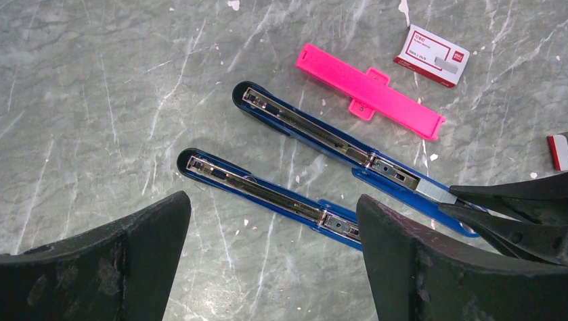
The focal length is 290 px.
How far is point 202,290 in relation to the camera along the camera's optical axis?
288 millimetres

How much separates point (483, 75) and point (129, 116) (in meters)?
0.371

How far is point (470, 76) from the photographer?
1.013 feet

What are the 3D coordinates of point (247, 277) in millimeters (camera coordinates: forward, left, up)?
(290, 36, -117)

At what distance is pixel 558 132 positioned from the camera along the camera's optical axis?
312 mm

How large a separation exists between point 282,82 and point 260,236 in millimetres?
157

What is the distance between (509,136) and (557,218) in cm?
14.7

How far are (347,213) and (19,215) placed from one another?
1.046ft

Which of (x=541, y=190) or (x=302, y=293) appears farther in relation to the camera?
(x=302, y=293)

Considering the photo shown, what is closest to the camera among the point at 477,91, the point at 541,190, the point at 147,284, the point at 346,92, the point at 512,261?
the point at 512,261

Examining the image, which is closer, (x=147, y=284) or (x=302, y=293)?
(x=147, y=284)

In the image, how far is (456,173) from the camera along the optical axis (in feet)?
0.999

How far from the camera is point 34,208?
0.282 meters

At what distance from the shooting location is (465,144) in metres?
0.306

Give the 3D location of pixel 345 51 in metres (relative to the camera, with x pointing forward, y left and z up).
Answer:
(0.303, -0.064, 0.114)

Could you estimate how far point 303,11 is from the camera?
0.990 ft

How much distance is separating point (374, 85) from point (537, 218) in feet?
0.549

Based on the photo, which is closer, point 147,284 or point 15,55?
point 147,284

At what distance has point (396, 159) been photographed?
0.302 m

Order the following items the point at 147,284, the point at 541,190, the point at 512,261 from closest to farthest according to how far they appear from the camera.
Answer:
the point at 512,261 → the point at 147,284 → the point at 541,190

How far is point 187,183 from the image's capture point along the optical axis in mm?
290

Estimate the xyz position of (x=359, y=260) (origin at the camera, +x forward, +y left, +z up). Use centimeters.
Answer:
(29.6, -7.7, -10.2)

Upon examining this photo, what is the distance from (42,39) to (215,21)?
0.172 metres
